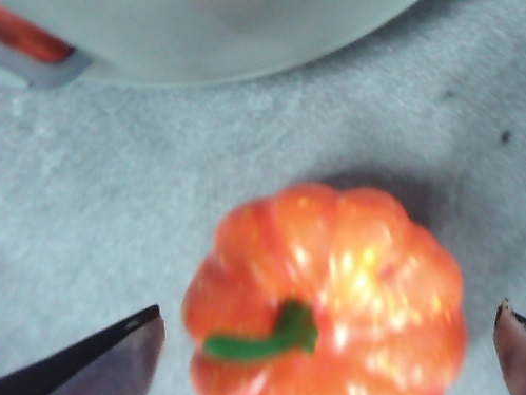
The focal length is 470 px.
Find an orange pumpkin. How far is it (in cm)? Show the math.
Position in the image: (320, 309)
Opposite edges: (193, 338), (461, 302)
Size in the image = √((461 − 193)² + (338 − 302)²) = 270 px
Actual size ≈ 7.3 cm
Depth = focal length × actual size / size in the image = 470 × 7.3 / 270 = 12.7 cm
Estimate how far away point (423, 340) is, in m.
0.121
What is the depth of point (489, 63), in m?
0.165
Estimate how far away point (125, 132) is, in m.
0.177
